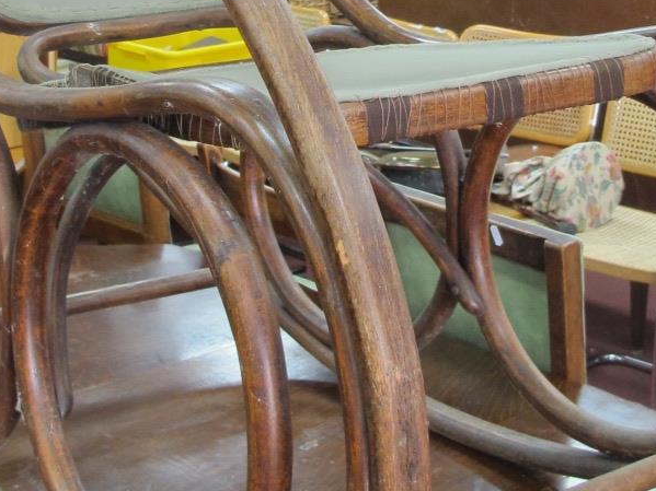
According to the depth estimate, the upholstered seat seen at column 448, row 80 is 1.81 m from the camera.
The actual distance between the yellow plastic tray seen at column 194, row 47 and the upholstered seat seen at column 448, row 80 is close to 1.03 m.
